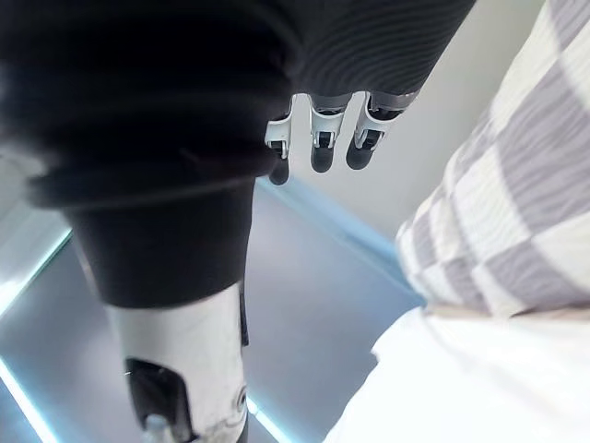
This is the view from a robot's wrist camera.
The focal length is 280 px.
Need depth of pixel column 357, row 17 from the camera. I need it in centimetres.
Roughly 6.7 cm.
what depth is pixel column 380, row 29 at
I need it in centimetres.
Roughly 7.2 cm.
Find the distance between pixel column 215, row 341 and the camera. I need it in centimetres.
Roughly 6.8 cm.
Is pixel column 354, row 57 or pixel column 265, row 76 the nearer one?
Pixel column 265, row 76.
